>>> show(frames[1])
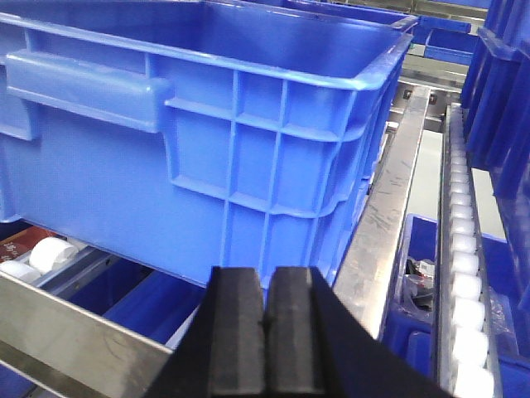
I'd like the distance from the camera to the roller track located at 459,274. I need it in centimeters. I'd estimate 37.6 cm.
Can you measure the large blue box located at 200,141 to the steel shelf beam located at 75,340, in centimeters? Estimated: 14.8 cm.
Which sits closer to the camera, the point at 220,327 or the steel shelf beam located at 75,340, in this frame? The point at 220,327, by the look of it.
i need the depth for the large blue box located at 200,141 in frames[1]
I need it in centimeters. Looks like 23.1 cm.
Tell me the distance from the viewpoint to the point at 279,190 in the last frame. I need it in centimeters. The camera is 22.2 cm from the point at 279,190 in the last frame.
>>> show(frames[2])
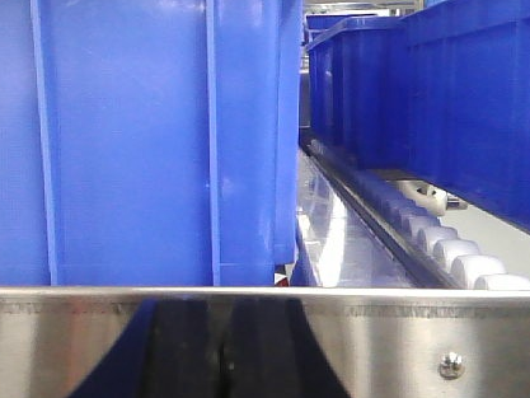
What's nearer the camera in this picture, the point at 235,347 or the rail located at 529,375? Closer: the point at 235,347
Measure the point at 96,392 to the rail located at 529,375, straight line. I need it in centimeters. That's roughly 20.9 cm.
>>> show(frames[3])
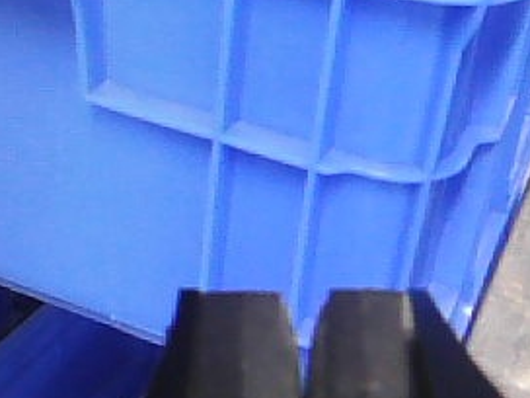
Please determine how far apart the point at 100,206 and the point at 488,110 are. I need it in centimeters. Close to 11.0 cm.
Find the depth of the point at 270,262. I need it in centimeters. Approximately 25.0 cm.
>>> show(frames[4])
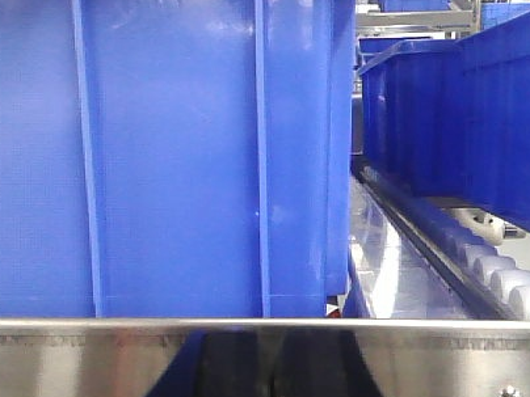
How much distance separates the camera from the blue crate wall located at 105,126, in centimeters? 23.8 cm from the camera.
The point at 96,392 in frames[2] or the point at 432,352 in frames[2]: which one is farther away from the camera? The point at 432,352 in frames[2] is further.
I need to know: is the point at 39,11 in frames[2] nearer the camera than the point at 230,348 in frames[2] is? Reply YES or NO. NO
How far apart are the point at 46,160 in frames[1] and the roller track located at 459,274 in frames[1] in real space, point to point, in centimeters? Roughly 35.9 cm.
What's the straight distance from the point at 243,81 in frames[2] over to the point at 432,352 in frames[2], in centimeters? Somewhere around 12.4 cm.
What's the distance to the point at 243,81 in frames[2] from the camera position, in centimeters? Around 23.7 cm.
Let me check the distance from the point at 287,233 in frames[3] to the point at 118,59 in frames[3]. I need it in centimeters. I'd say 6.1 cm.
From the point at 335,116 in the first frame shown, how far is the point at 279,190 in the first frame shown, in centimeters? About 5.0 cm apart.
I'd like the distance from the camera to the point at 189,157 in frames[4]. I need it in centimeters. It's 24.4 cm away.
